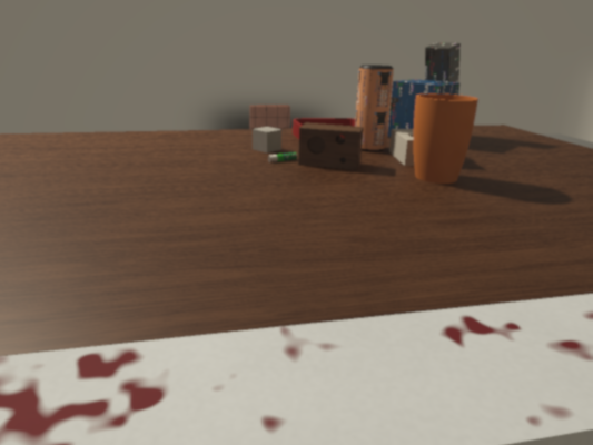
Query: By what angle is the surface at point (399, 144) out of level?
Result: 89 degrees
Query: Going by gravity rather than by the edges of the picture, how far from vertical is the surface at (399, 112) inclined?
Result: 0 degrees
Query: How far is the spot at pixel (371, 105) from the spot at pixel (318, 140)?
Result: 5 inches
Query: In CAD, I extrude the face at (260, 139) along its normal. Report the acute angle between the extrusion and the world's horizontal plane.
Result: 0 degrees
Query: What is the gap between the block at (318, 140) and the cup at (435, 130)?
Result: 3 inches
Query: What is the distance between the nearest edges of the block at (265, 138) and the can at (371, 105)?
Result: 5 inches
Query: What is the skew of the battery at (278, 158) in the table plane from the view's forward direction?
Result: 59 degrees
